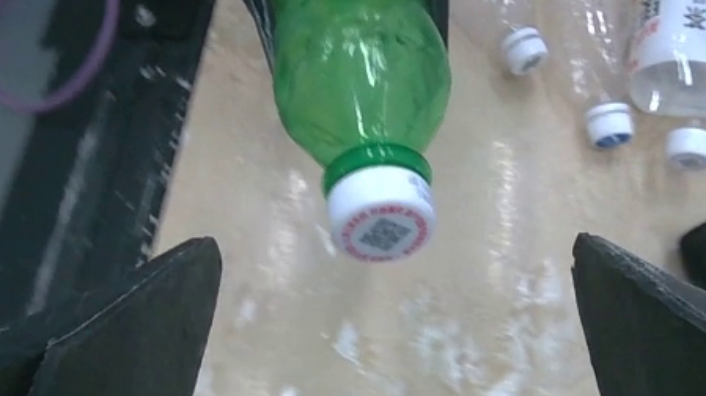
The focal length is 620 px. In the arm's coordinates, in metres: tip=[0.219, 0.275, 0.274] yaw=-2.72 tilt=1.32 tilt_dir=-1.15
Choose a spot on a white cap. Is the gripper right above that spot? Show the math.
White cap: at (381, 212)
Going straight down, the gripper lands at: (400, 385)
Gap right in the image ≈ -0.004 m
Gap up in the image ≈ 0.014 m
Image right, in the arm's axes = (cos(yaw), sin(yaw)) = (cos(-2.72), sin(-2.72)) = (-0.912, -0.409)
Image up, in the arm's axes = (-sin(yaw), cos(yaw)) = (0.409, -0.912)
Move = gap right · image right + gap up · image up = -0.004 · (-0.912, -0.409) + 0.014 · (0.409, -0.912) = (0.009, -0.011) m
New position = tip + move = (0.219, 0.275) + (0.009, -0.011) = (0.228, 0.264) m
Length of the move = √(0.009² + (-0.011)²) = 0.014 m
Lined up (within 0.02 m)? 0.014 < 0.02, so yes
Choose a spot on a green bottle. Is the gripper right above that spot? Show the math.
Green bottle: at (360, 55)
Going straight down, the gripper lands at: (400, 385)
Gap right in the image ≈ -0.010 m
Gap up in the image ≈ 0.067 m
Image right, in the arm's axes = (cos(yaw), sin(yaw)) = (cos(-2.72), sin(-2.72)) = (-0.912, -0.409)
Image up, in the arm's axes = (-sin(yaw), cos(yaw)) = (0.409, -0.912)
Move = gap right · image right + gap up · image up = -0.010 · (-0.912, -0.409) + 0.067 · (0.409, -0.912) = (0.037, -0.057) m
New position = tip + move = (0.219, 0.275) + (0.037, -0.057) = (0.256, 0.218) m
Length of the move = √(0.037² + (-0.057)²) = 0.068 m
Lined up (within 0.02 m)? 0.068 ≥ 0.02, so no
